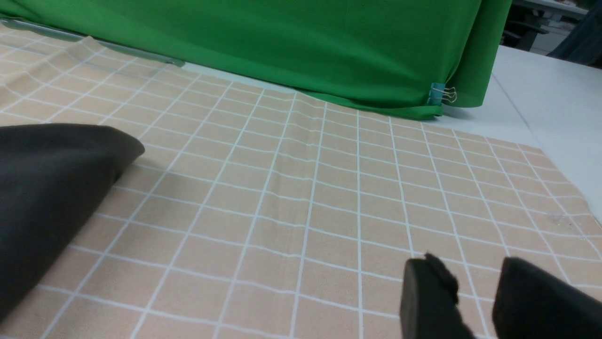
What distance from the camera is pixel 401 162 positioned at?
518 millimetres

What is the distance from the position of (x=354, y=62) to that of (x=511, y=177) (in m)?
0.262

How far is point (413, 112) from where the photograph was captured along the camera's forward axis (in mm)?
633

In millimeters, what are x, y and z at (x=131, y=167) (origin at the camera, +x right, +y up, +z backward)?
(-165, 9, -396)

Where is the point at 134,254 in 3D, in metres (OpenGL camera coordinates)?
(-0.127, -0.056, -0.311)

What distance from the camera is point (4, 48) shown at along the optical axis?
540mm

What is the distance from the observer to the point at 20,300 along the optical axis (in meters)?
0.259

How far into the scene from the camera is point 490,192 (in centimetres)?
50.0

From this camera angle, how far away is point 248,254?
1.102 ft

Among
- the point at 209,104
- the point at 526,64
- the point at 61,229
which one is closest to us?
the point at 61,229

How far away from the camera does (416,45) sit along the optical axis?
0.593 m

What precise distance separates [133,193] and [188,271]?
103mm

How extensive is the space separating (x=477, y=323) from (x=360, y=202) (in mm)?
155

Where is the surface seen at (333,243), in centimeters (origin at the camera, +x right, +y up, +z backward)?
(2.0, -5.7, -36.7)

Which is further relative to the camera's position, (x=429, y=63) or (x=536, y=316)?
(x=429, y=63)

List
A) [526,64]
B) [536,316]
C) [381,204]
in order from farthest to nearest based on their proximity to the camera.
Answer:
[526,64], [381,204], [536,316]

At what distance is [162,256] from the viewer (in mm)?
315

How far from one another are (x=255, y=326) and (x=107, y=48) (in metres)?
0.509

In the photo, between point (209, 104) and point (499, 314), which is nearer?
point (499, 314)

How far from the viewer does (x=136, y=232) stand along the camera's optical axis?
1.083 ft

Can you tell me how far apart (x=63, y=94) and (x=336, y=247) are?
13.89 inches

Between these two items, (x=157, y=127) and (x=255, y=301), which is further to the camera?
(x=157, y=127)

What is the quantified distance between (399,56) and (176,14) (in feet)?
1.052
